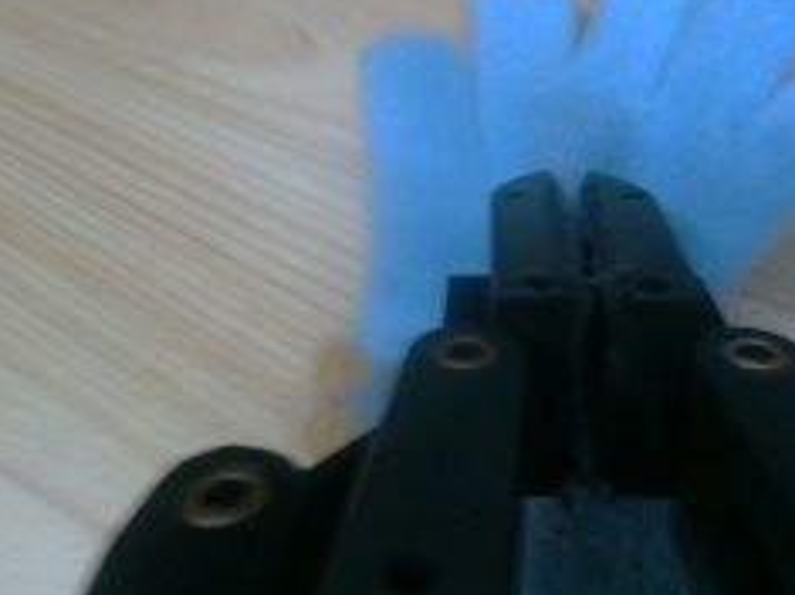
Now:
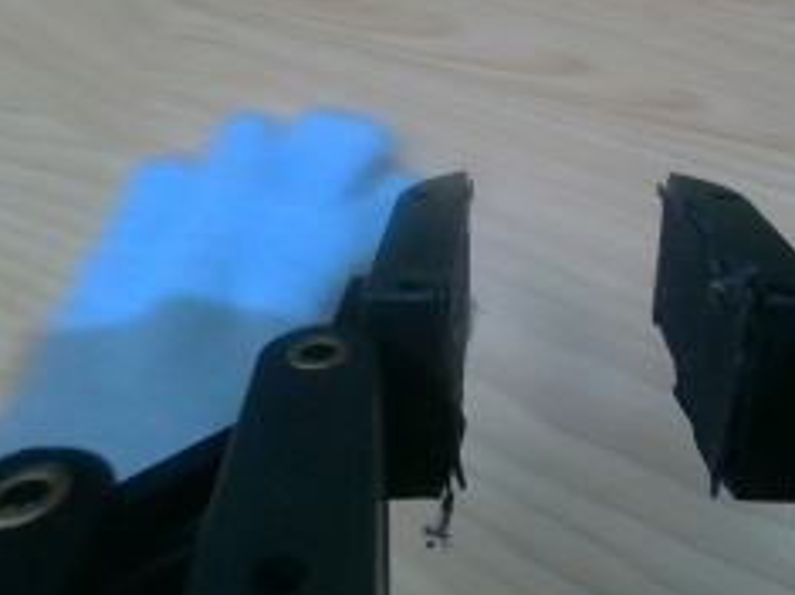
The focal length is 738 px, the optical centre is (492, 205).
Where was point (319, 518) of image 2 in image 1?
on the gripper
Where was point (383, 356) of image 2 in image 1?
on the gripper
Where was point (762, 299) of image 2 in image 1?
on the gripper
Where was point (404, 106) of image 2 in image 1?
[203, 191]
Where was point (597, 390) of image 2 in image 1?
out of view
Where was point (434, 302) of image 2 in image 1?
on the gripper
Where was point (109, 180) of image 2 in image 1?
out of view
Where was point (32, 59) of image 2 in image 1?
out of view
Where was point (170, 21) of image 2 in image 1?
out of view
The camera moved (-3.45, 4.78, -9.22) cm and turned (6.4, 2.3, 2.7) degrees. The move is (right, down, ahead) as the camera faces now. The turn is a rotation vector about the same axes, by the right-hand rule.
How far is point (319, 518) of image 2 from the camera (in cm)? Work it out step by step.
In image 1: it moves with the camera, so can't triangulate
Depth by eye ~ 5.3 cm
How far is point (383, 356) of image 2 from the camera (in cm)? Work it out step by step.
In image 1: it moves with the camera, so can't triangulate
Depth by eye ~ 7.5 cm
